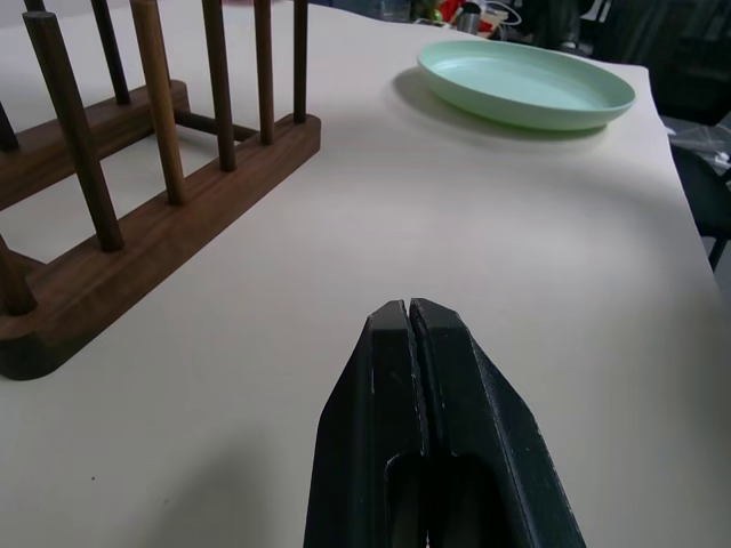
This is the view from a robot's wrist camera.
Operator: Let me know the depth of the spot at (199, 280).
[A] 185 millimetres
[B] 93 millimetres
Robot: [A]
Operator: How far is the spot at (199, 280) to the spot at (302, 39)?
[A] 19 millimetres
[B] 76 millimetres
[C] 150 millimetres
[D] 38 millimetres
Robot: [C]
Operator: How far off is the spot at (292, 211) from whoever took this picture?
[A] 477 millimetres
[B] 230 millimetres
Robot: [B]
